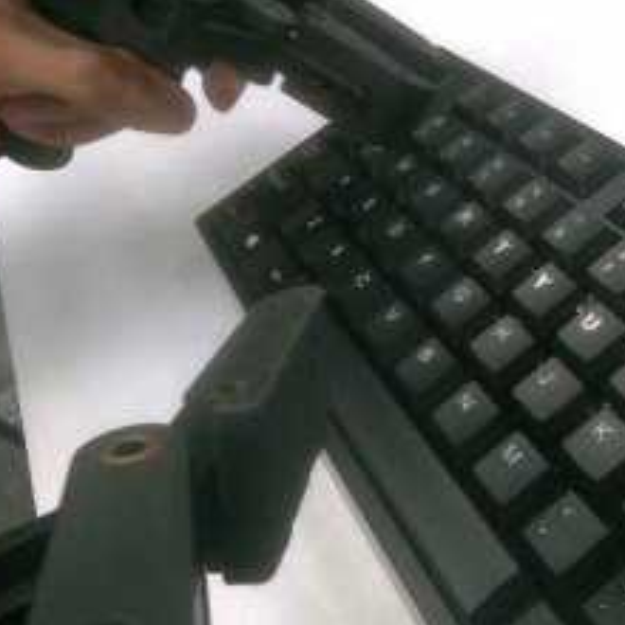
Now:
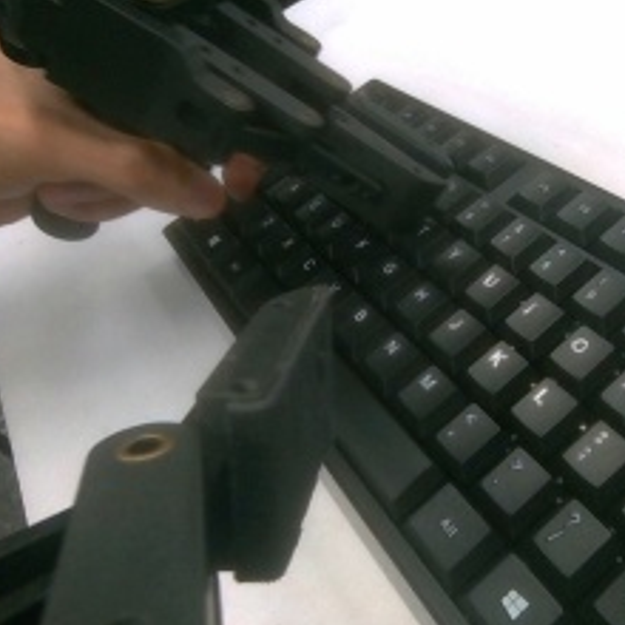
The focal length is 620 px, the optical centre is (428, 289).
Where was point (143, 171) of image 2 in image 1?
moved
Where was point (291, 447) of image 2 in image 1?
on the gripper
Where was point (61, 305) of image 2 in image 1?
[67, 268]
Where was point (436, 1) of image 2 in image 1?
out of view
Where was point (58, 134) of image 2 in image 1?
moved
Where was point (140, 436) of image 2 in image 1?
on the gripper
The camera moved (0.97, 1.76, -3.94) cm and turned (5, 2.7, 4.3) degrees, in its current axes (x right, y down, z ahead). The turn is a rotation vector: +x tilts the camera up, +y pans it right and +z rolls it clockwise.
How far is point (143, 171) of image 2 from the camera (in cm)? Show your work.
Same point in image 1: it moved, so can't triangulate
Depth by eye ≈ 20.6 cm
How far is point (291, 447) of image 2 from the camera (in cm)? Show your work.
Same point in image 1: it moves with the camera, so can't triangulate
Depth by eye ≈ 7.5 cm
